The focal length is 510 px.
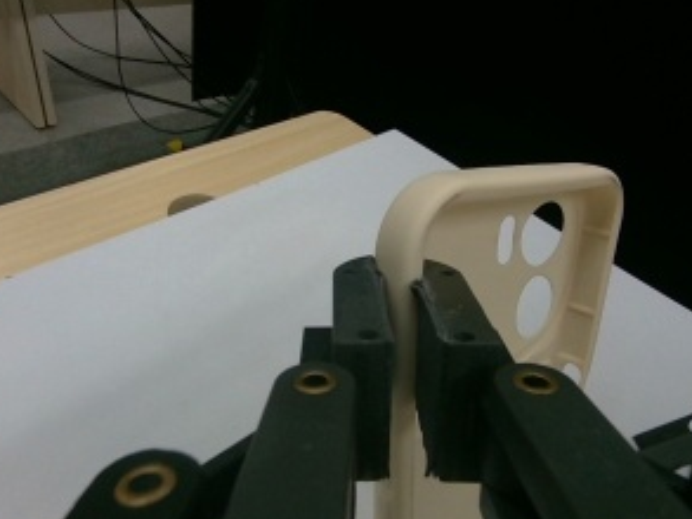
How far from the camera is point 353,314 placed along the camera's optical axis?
8.7 centimetres

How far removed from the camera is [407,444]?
10.5 cm

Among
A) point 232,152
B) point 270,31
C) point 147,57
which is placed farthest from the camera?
point 147,57

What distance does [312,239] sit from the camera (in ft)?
1.342

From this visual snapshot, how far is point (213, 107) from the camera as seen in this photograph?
68.43 inches

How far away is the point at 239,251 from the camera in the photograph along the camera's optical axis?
0.383 metres

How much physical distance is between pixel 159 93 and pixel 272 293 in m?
1.709

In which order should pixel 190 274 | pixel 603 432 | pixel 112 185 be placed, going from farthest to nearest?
pixel 112 185 > pixel 190 274 > pixel 603 432

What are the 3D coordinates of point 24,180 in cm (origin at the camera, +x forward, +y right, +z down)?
(137.8, -86.1, -21.2)

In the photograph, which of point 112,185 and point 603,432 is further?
point 112,185

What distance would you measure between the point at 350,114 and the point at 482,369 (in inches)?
52.25

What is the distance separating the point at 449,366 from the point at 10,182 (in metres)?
1.586

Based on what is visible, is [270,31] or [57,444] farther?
[270,31]

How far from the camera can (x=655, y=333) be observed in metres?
0.401

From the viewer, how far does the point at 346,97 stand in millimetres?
1330

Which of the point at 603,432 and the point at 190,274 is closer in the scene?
the point at 603,432

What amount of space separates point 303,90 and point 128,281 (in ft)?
3.923

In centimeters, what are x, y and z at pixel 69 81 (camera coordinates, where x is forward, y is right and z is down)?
(178.0, -95.5, -61.7)

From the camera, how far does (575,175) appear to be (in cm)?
16.4

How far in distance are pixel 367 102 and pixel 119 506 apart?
1308 mm

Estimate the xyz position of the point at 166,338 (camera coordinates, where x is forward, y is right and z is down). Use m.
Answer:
(0.314, -0.110, 0.049)

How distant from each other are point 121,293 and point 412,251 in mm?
278

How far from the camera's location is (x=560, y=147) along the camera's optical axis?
97.4 cm
